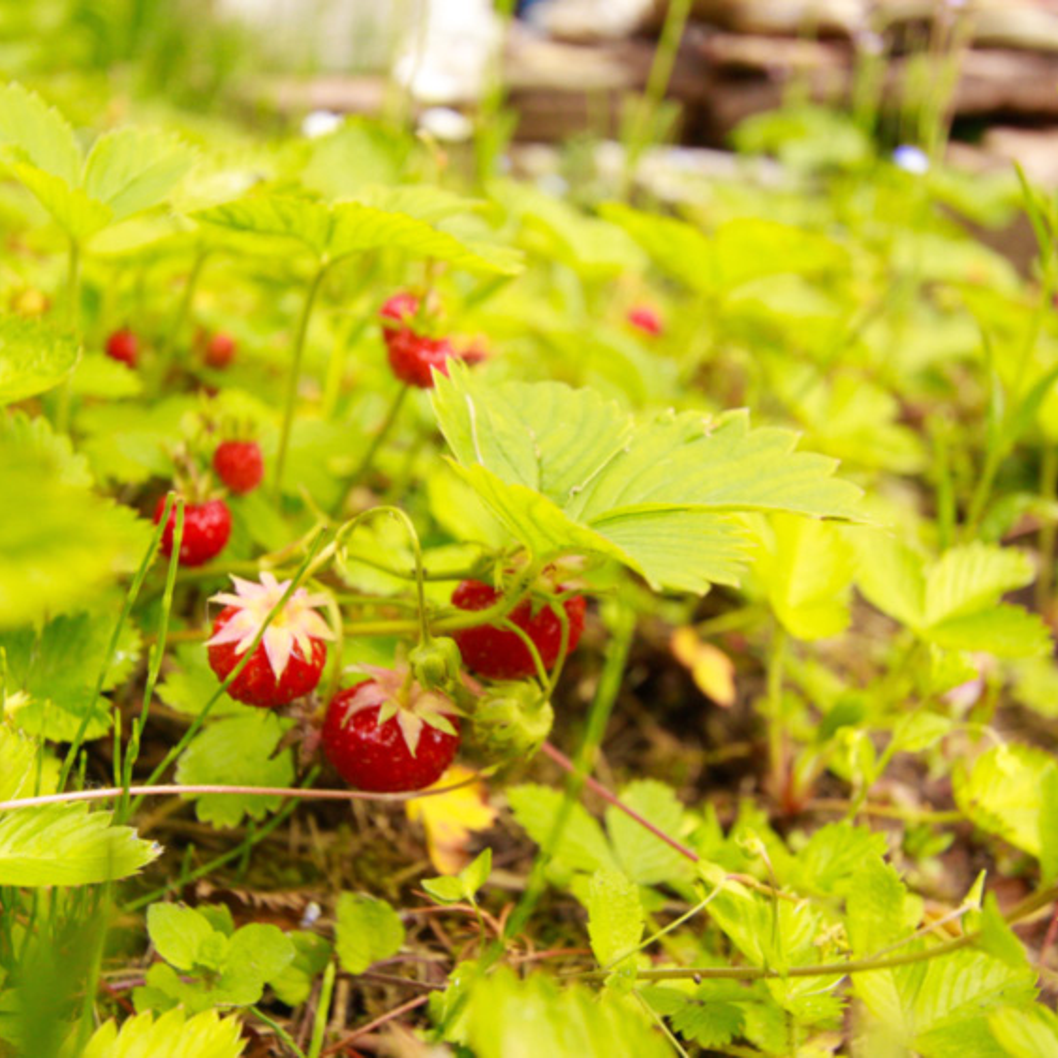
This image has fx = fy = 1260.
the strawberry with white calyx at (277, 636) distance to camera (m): 0.140
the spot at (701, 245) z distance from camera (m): 0.264
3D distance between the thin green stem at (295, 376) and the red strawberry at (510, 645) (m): 0.065
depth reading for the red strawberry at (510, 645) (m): 0.151
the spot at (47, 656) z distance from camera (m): 0.153
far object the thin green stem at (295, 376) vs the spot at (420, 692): thin green stem at (295, 376)
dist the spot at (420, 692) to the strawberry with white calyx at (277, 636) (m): 0.017
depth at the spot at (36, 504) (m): 0.086
